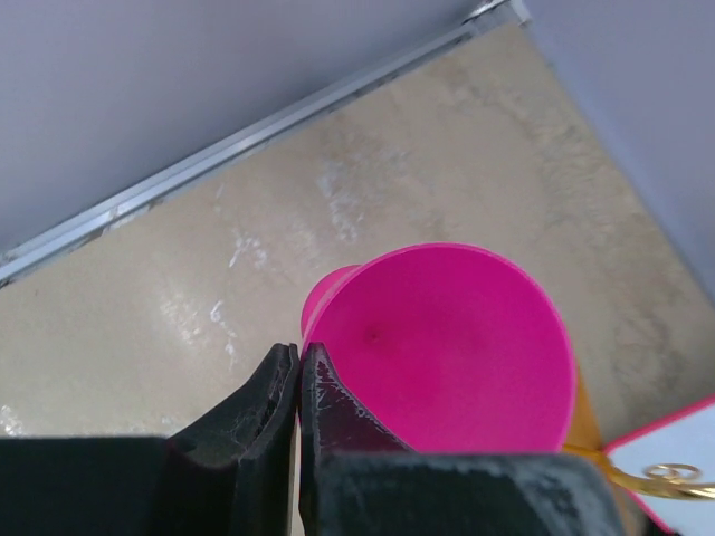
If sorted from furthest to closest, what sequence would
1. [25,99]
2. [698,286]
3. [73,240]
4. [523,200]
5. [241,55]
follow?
1. [698,286]
2. [523,200]
3. [73,240]
4. [241,55]
5. [25,99]

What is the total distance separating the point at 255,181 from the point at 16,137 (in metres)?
0.20

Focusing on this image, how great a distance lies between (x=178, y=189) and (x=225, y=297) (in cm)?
11.4

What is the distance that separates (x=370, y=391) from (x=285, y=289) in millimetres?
260

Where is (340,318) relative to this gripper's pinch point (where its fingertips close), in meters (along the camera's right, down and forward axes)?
(0.010, -0.008, 0.031)

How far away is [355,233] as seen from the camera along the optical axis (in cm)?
46.6

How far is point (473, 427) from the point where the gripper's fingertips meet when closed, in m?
0.07

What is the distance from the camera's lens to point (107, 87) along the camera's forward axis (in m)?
0.30

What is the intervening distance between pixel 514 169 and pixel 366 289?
16.38 inches

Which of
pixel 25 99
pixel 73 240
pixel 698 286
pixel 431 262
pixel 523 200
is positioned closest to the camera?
pixel 431 262

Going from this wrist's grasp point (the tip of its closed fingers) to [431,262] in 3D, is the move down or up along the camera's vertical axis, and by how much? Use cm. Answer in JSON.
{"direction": "up", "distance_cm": 2.8}

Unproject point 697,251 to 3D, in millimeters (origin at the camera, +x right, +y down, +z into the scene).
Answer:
(393, -19, 576)

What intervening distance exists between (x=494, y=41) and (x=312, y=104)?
0.24 m

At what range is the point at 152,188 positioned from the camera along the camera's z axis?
430mm

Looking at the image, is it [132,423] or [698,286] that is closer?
[132,423]

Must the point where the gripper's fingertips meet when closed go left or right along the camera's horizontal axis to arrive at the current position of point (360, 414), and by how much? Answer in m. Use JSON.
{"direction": "right", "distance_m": 0.017}

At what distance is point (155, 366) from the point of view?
1.278 feet

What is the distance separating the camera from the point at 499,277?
15.6 cm

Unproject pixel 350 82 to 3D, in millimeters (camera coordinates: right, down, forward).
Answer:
(-9, -197, 509)

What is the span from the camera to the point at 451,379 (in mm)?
179

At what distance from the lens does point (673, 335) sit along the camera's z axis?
21.71 inches

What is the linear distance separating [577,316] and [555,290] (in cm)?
3.5

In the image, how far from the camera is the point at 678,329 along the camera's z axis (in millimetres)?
555

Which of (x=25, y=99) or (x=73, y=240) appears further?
(x=73, y=240)

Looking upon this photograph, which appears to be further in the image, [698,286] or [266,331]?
[698,286]

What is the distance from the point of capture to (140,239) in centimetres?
40.7

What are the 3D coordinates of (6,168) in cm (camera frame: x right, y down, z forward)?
(-23.7, -6.7, 30.6)
